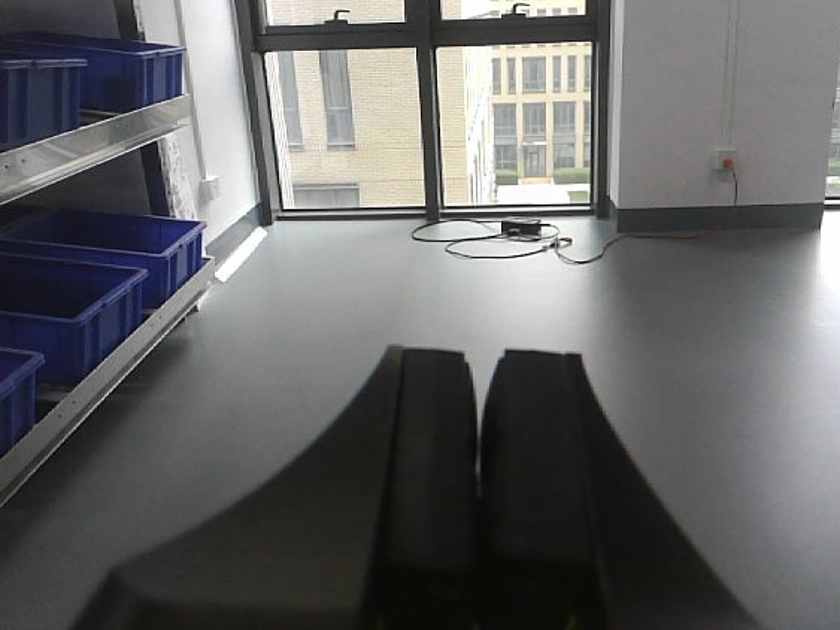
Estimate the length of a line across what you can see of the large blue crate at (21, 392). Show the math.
Actual size: about 15.9 cm
Opposite edges: (21, 351), (21, 436)
Size in pixels = 436 - 351 = 85 px
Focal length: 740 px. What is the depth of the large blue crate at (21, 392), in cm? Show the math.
Depth = focal length * actual size / size in pixels = 740 * 15.9 / 85 = 138.4 cm
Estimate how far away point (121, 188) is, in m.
2.31
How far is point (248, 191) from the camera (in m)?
3.21
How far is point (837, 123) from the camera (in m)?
3.22
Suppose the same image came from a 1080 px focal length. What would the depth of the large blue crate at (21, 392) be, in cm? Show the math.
Depth = focal length * actual size / size in pixels = 1080 * 15.9 / 85 = 202.0 cm
